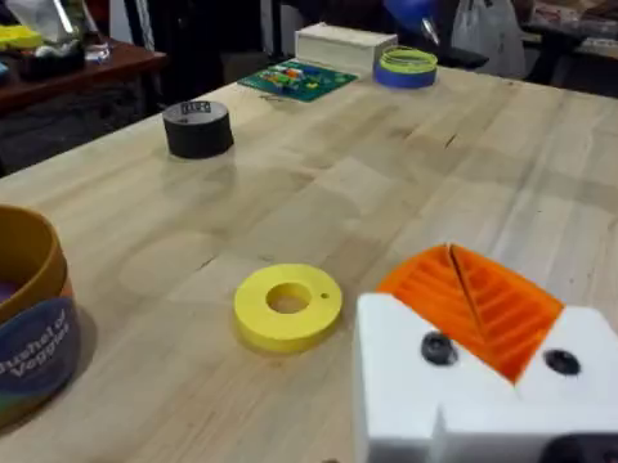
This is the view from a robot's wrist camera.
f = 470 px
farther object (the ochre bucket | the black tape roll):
the black tape roll
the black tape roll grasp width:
3.2 inches
